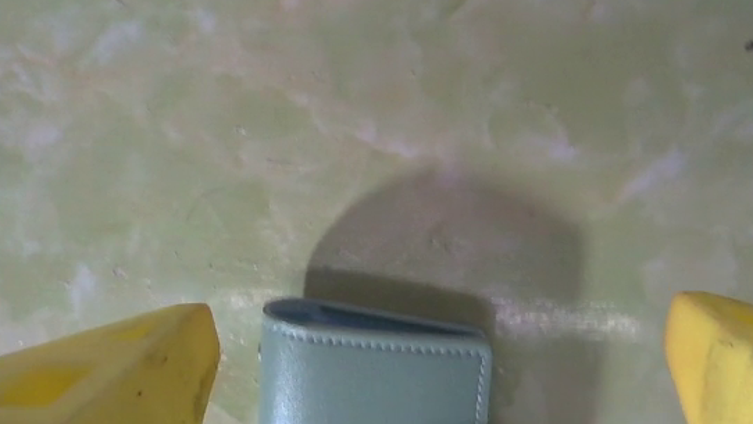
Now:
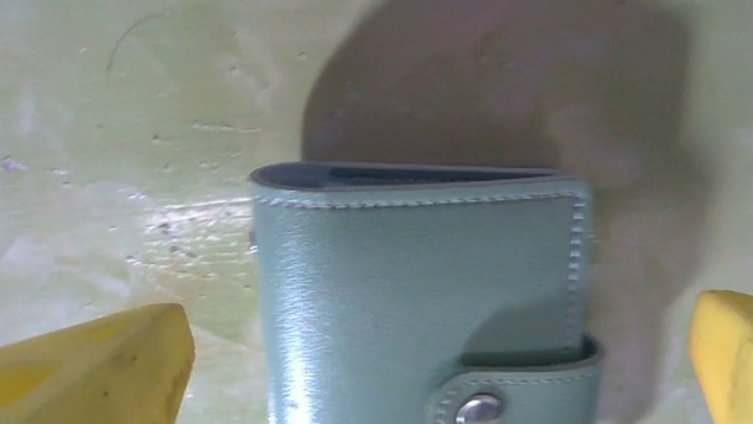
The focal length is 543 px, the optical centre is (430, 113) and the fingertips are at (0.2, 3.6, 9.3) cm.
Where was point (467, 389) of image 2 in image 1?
out of view
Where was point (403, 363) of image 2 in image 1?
out of view
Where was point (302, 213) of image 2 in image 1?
[290, 340]
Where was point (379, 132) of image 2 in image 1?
[358, 284]
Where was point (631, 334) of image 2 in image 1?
out of view
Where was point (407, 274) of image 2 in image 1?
[356, 395]
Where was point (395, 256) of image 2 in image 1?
[349, 380]
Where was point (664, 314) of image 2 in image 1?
out of view
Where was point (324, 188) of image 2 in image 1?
[307, 325]
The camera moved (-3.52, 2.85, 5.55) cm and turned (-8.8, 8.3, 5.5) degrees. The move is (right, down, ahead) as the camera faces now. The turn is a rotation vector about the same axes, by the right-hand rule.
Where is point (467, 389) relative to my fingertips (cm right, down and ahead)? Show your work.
In image 1: out of view, so can't triangulate
Estimated depth ~ 11.9 cm
Right of the camera = (x - centre x) * depth / focal length = (467 - 430) * 11.9 / 543 = 0.8 cm
Down from the camera = (y - centre y) * depth / focal length = (389 - 113) * 11.9 / 543 = 6.0 cm
Offset = (right, down, depth) - fingertips = (0.8, 6.0, 11.9) - (0.2, 3.6, 9.3) = (0.6, 2.4, 2.6) cm
If I closed now, would that point be between the fingertips? no
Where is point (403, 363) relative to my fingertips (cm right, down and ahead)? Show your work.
In image 1: out of view, so can't triangulate
Estimated depth ~ 11.9 cm
Right of the camera = (x - centre x) * depth / focal length = (403 - 430) * 11.9 / 543 = -0.6 cm
Down from the camera = (y - centre y) * depth / focal length = (363 - 113) * 11.9 / 543 = 5.5 cm
Offset = (right, down, depth) - fingertips = (-0.6, 5.5, 11.9) - (0.2, 3.6, 9.3) = (-0.8, 1.9, 2.6) cm
If I closed now, would that point be between the fingertips? no
